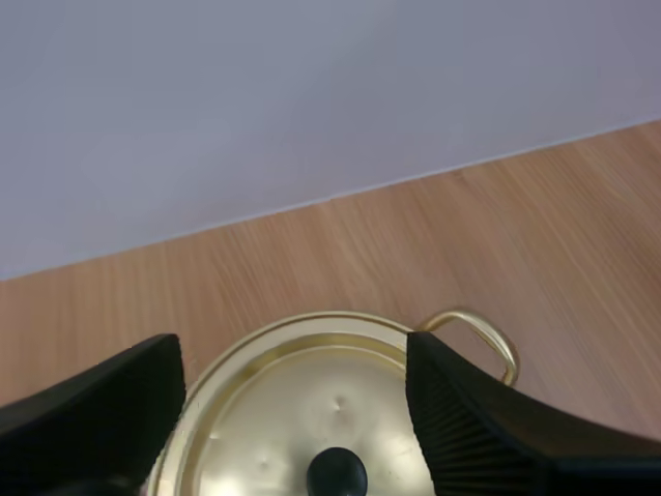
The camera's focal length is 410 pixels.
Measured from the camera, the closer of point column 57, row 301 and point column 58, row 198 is point column 58, row 198.
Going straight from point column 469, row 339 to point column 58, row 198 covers 290mm.
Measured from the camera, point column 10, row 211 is 247mm away.
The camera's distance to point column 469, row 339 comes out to 292mm.
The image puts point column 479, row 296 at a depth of 308mm.
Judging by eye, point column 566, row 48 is 282mm from the camera.
